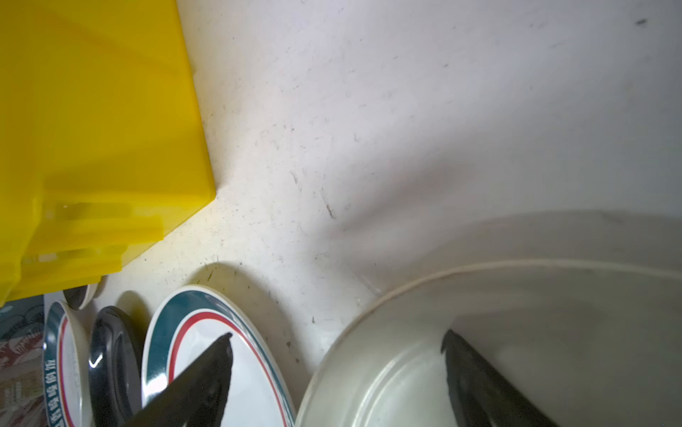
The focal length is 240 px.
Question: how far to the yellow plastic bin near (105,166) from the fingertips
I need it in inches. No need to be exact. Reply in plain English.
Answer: I'd put it at 5 inches.

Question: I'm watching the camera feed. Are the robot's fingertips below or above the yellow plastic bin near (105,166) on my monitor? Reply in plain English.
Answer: In the shot, the robot's fingertips are below the yellow plastic bin near (105,166).

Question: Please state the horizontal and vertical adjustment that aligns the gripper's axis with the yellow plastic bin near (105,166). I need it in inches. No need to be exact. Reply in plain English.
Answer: It's 5 inches to the left and 2 inches up.

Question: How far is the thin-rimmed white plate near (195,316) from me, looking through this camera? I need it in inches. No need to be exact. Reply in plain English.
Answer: Somewhere near 7 inches.

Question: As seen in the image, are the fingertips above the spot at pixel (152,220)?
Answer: No.

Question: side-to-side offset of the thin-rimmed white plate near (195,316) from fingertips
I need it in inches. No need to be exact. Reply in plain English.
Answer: Probably 4 inches to the left.

